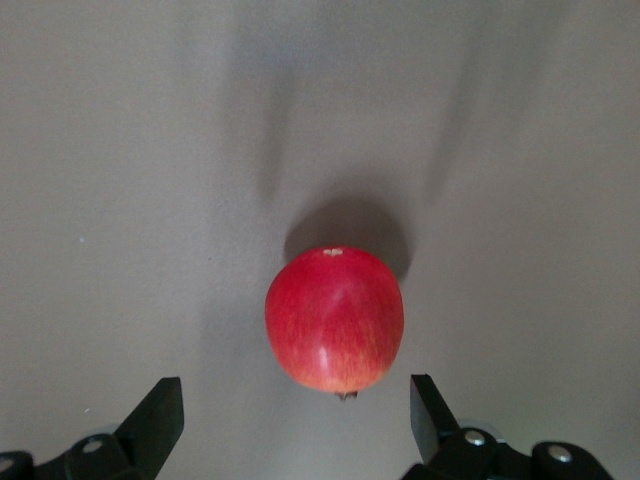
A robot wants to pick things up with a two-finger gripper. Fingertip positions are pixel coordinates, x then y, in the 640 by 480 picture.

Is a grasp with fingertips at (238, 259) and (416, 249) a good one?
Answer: No

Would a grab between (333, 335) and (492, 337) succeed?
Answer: No

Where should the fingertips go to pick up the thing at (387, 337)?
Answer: [[248, 318], [418, 302]]

